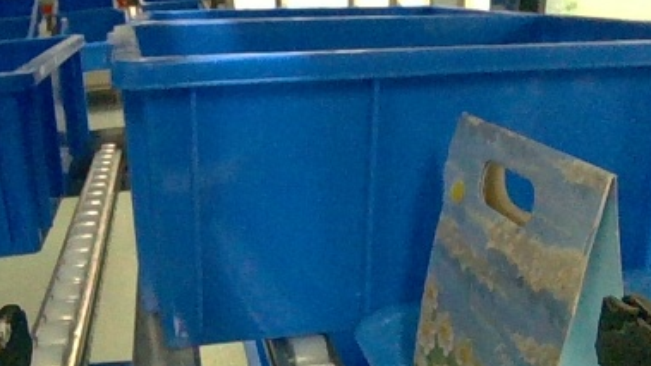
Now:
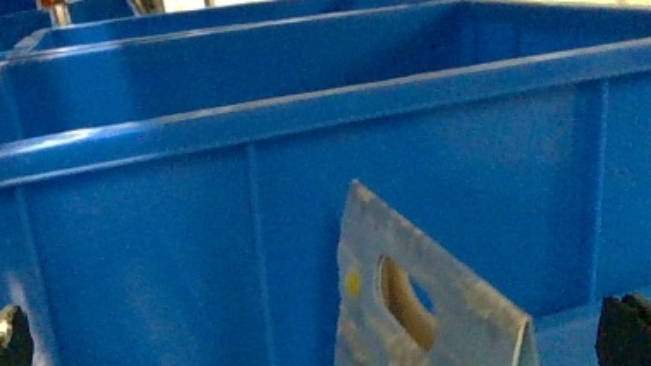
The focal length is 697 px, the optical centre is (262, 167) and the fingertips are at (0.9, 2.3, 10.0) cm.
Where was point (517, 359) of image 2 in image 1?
[603, 208]
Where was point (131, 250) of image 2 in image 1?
[270, 158]
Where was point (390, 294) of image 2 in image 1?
[488, 198]
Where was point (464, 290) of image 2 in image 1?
[561, 168]
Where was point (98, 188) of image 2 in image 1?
[253, 100]
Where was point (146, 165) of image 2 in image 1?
[294, 87]
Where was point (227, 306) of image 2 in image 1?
[338, 221]
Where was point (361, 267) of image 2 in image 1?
[466, 176]
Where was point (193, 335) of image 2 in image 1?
[307, 242]
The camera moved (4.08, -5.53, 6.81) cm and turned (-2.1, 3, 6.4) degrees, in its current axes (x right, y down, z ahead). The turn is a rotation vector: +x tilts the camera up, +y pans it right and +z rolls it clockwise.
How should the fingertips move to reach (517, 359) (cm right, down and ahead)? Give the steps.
In image 1: (603, 208)
Lens distortion: small
Without the rotation = (603, 208) rotated by (2.1, -3, -6.4) degrees = (560, 146)
Parallax in y = 146 - 359 = -213 px
Pixels from centre = 146 - 167 = -21 px
Depth = (focal length · move down - pixels from centre · move ahead) / parallax = (697 · (-5.53) - (-21) · 6.81) / (-213) = (-3854.41 - (-143.01)) / (-213) = -3711.4 / (-213) = 17.4 cm
Right of the camera = (x - centre x) · depth / focal length = (517 - 262) · 17.4 / 697 = 6.4 cm
Down from the camera = (y - centre y) · depth / focal length = (359 - 167) · 17.4 / 697 = 4.8 cm
From the fingertips = (right, down, depth) - fingertips = (6.4, 4.8, 17.4) - (0.9, 2.3, 10.0) = (5.5, 2.5, 7.4) cm
Between the fingers? no
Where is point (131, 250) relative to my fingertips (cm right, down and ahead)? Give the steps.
In image 1: (270, 158)
Lens distortion: small
Without the rotation = (270, 158) rotated by (2.1, -3, -6.4) degrees = (231, 134)
Parallax in y = 134 - 250 = -116 px
Pixels from centre = 134 - 167 = -33 px
Depth = (focal length · move down - pixels from centre · move ahead) / parallax = (697 · (-5.53) - (-33) · 6.81) / (-116) = (-3854.41 - (-224.73)) / (-116) = -3629.68 / (-116) = 31.3 cm
Right of the camera = (x - centre x) · depth / focal length = (131 - 262) · 31.3 / 697 = -5.9 cm
Down from the camera = (y - centre y) · depth / focal length = (250 - 167) · 31.3 / 697 = 3.7 cm
From the fingertips = (right, down, depth) - fingertips = (-5.9, 3.7, 31.3) - (0.9, 2.3, 10.0) = (-6.8, 1.4, 21.3) cm
Between the fingers? no
